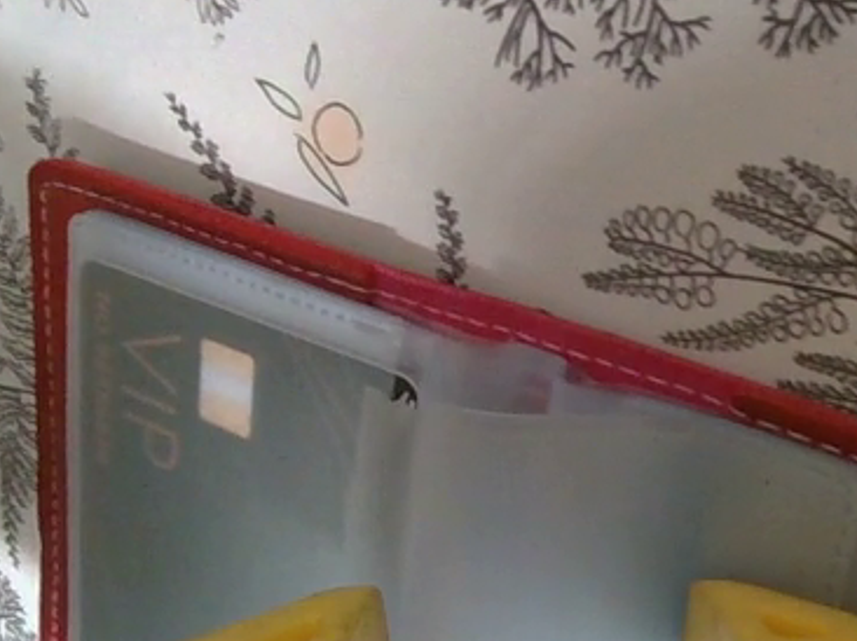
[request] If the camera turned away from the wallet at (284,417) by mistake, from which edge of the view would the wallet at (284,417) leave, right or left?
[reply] left
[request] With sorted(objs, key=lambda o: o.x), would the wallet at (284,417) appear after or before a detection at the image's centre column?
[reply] before
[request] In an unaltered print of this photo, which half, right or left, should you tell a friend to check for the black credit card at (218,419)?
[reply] left
